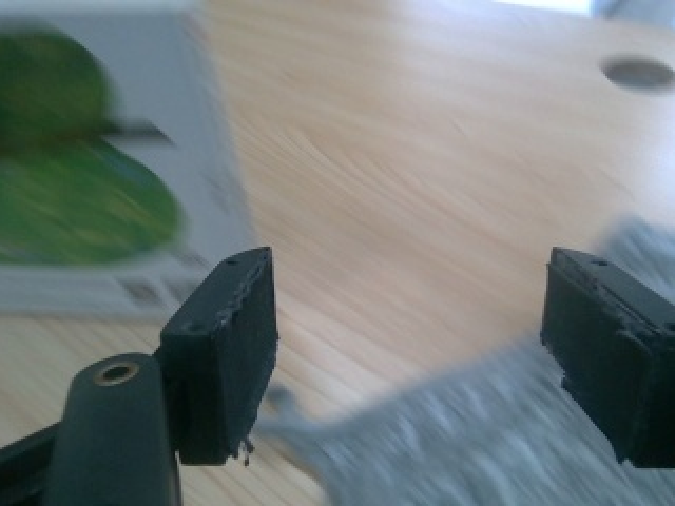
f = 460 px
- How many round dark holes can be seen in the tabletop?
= There is one round dark hole in the tabletop.
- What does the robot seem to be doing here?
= It seems to be reaching with an open gripper towards a grey cloth on the table, perhaps to pick it up or move it.
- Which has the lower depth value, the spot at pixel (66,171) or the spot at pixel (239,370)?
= spot at pixel (239,370)
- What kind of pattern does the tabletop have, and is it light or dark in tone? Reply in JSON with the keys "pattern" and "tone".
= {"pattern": "wood grain", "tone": "light"}
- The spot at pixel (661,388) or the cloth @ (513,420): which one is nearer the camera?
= spot at pixel (661,388)
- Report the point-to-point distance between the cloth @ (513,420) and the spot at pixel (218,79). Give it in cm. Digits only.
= 31.3
